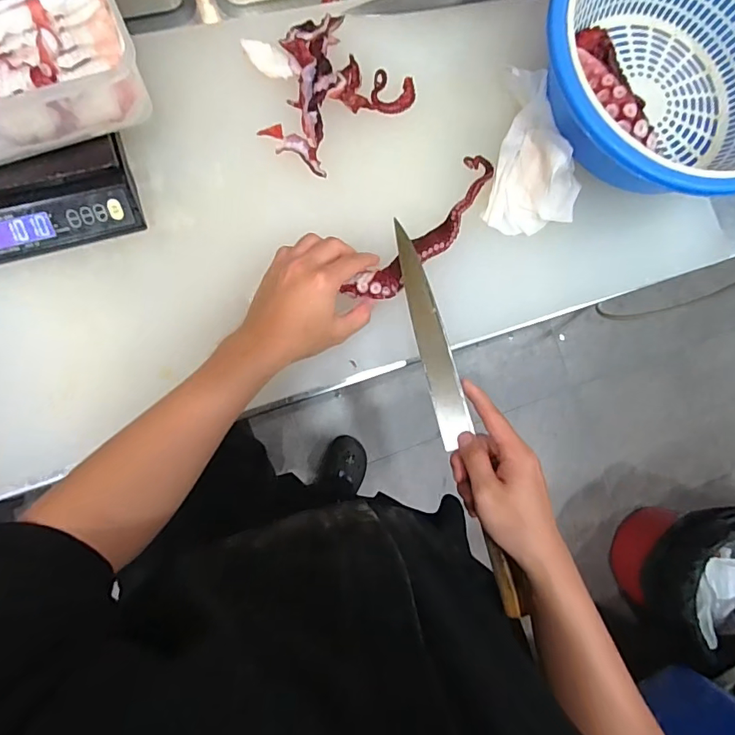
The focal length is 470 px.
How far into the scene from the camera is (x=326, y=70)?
476 mm

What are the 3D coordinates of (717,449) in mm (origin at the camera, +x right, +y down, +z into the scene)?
(1103, 252, 1422)

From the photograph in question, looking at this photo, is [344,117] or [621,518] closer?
[344,117]

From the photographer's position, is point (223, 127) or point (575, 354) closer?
point (223, 127)

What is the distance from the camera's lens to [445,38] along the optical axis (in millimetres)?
489

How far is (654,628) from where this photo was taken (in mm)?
1126

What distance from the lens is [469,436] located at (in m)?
0.422

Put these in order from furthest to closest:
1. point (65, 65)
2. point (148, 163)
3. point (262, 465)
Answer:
point (262, 465), point (148, 163), point (65, 65)

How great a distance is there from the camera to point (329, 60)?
0.475 metres

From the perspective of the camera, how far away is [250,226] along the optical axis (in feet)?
1.559

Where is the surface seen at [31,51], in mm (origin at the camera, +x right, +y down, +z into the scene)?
(-283, -271, 405)

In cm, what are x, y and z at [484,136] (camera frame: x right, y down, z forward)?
(12.8, -25.1, 48.6)

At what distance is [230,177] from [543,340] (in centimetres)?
111.3

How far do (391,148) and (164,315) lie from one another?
28.5 cm

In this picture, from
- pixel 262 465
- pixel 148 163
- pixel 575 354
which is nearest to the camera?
pixel 148 163

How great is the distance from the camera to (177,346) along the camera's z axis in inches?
18.58

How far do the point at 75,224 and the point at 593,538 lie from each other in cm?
149.7

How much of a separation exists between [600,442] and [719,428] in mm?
374

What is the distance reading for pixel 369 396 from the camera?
1330 millimetres

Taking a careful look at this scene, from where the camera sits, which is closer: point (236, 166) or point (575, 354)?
point (236, 166)

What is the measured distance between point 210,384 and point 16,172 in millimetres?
254

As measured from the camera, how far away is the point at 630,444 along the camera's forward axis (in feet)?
4.723

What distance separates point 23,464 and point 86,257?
0.194 metres
